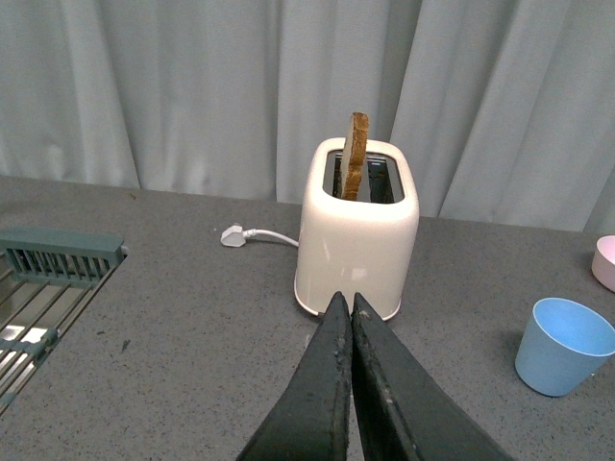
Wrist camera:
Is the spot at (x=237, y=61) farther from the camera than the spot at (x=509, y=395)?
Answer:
Yes.
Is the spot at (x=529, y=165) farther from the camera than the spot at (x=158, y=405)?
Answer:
Yes.
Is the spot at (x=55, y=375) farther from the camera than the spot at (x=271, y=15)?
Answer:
No.
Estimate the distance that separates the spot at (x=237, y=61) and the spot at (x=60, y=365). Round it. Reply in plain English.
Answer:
Estimated: 49cm.
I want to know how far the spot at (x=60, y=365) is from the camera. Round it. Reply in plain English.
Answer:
Around 41cm.
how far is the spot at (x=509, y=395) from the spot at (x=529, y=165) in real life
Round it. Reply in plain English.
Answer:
I'd say 41cm.
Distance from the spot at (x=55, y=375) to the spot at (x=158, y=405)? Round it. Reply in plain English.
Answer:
Just about 12cm.
